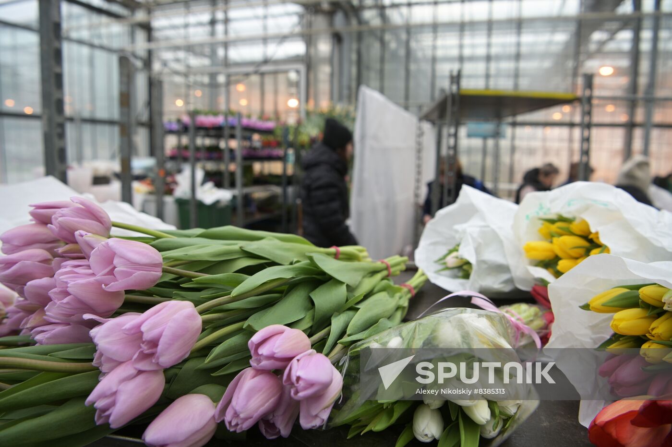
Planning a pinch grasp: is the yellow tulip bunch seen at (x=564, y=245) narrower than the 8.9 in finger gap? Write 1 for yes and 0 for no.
1
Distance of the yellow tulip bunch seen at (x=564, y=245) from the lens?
The depth is 101.2 cm.
